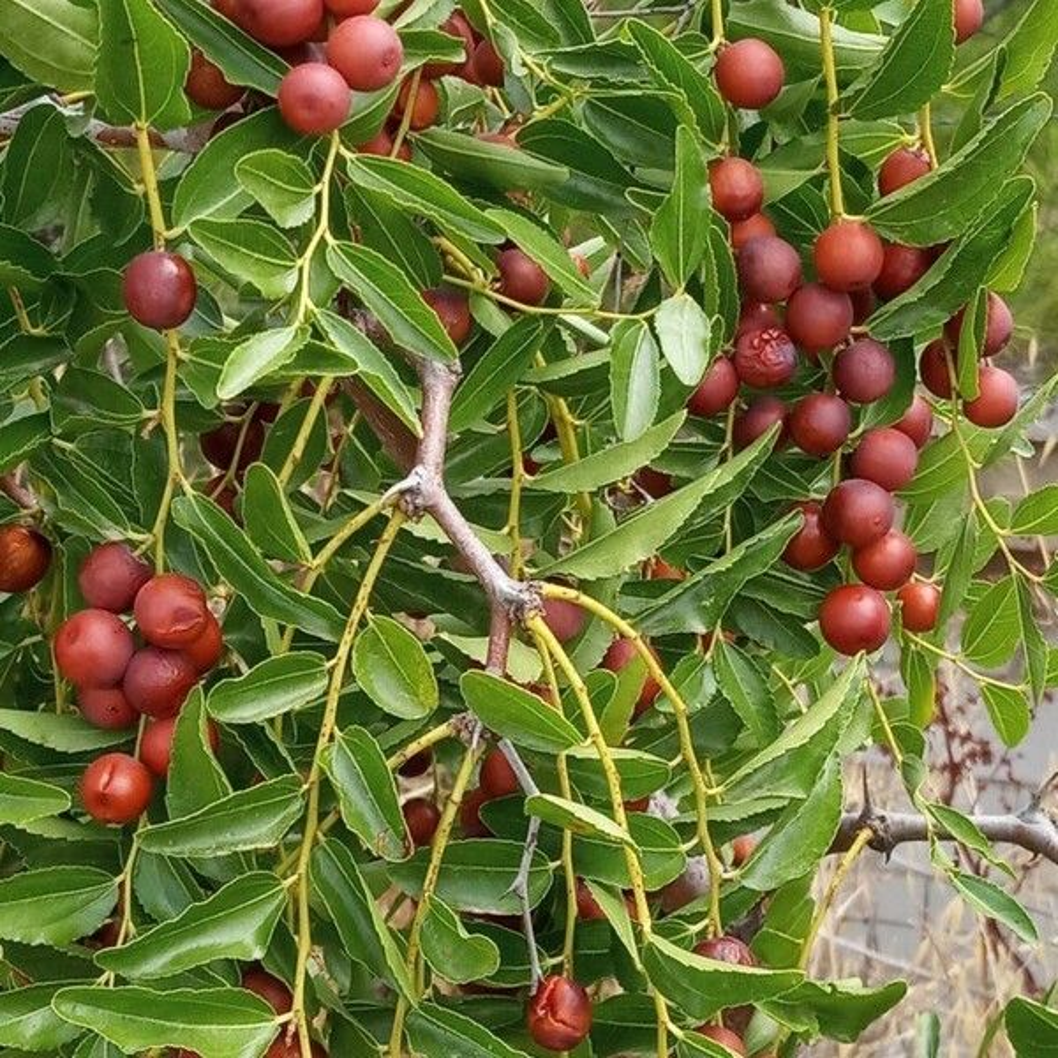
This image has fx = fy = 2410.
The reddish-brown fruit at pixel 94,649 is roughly 2.0 centimetres across.
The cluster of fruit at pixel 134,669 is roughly 3.9 centimetres across.
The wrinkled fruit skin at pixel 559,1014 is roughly 1.6 centimetres across.
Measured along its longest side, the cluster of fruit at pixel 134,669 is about 6.9 centimetres.
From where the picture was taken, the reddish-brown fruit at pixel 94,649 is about 63.8 centimetres away.
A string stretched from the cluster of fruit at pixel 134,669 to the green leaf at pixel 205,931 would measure 7.8 centimetres.
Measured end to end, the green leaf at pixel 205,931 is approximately 4.8 centimetres.
